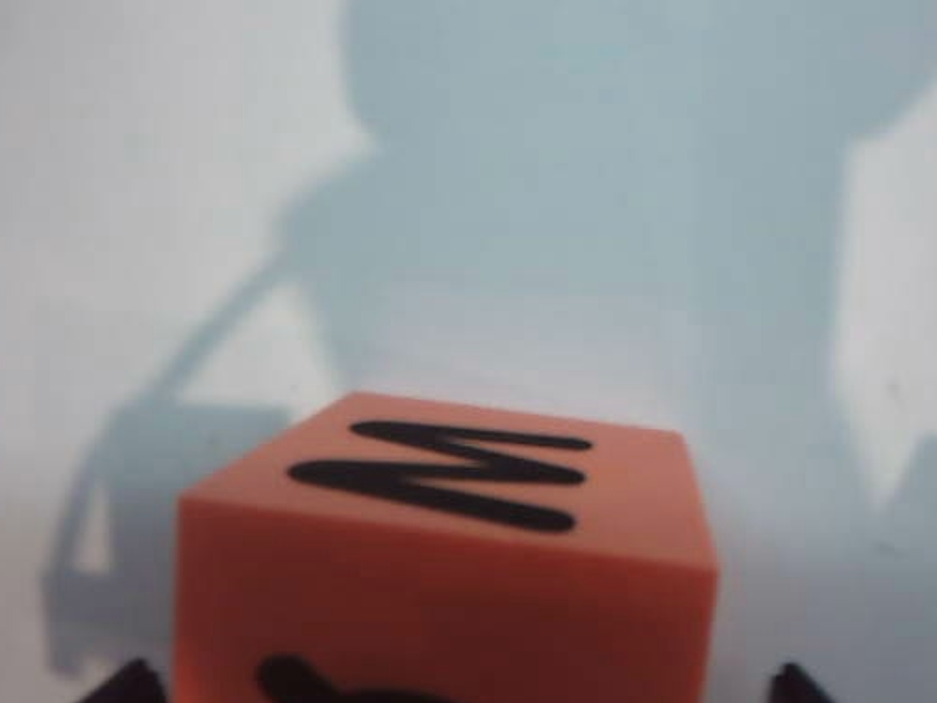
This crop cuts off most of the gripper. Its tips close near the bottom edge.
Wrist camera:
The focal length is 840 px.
[INFO] planar TCP move to the orange block: left: 0 centimeters, up: 2 centimeters
